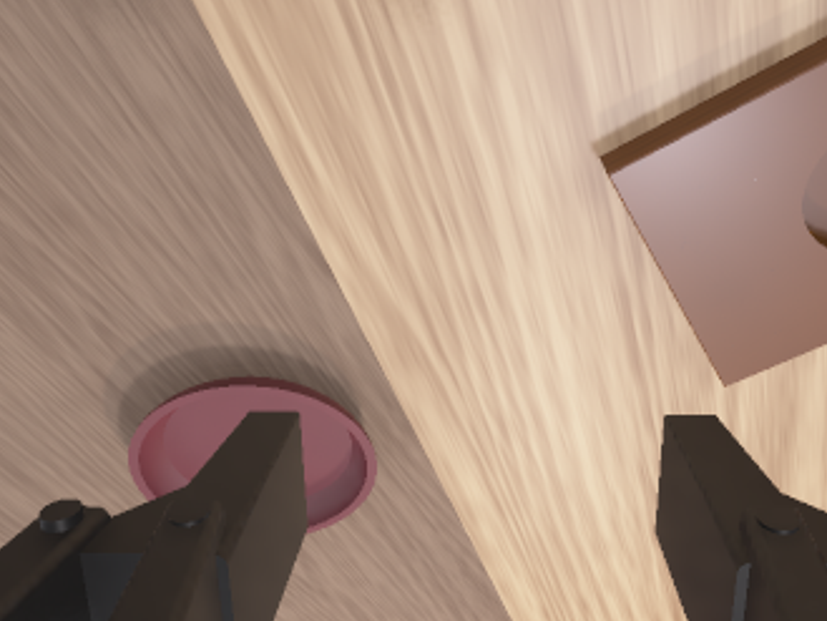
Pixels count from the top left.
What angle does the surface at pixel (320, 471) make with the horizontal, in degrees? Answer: around 1 degree
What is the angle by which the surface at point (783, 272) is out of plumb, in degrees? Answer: around 90 degrees
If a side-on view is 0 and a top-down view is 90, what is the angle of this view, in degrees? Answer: around 49 degrees
